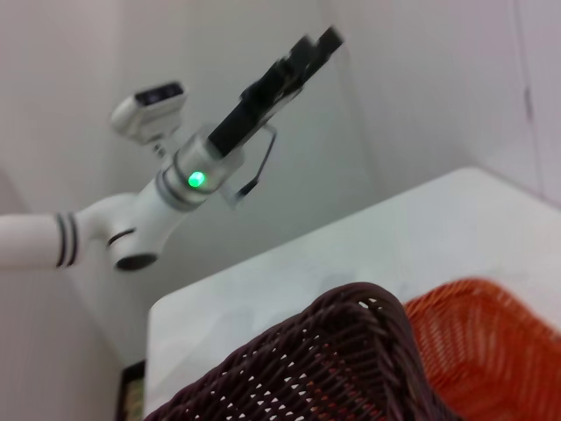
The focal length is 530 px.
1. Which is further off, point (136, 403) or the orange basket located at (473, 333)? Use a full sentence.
Of point (136, 403) and the orange basket located at (473, 333), the one with the larger depth is point (136, 403).
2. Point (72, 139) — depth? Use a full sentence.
The camera's distance to point (72, 139) comes out to 4.7 feet.
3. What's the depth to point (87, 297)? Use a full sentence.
The estimated depth of point (87, 297) from the camera is 5.7 feet.
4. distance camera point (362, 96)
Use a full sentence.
Measured from the camera, point (362, 96) is 4.3 feet away.
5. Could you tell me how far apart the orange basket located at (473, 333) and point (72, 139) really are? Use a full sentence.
The orange basket located at (473, 333) and point (72, 139) sit about 4.0 feet from each other.
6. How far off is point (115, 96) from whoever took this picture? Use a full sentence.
Seen from the camera, point (115, 96) lies at a depth of 4.5 feet.
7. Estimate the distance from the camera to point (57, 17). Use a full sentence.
The estimated depth of point (57, 17) from the camera is 4.2 feet.
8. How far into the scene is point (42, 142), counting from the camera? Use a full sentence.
In this image, the depth of point (42, 142) is roughly 4.7 feet.
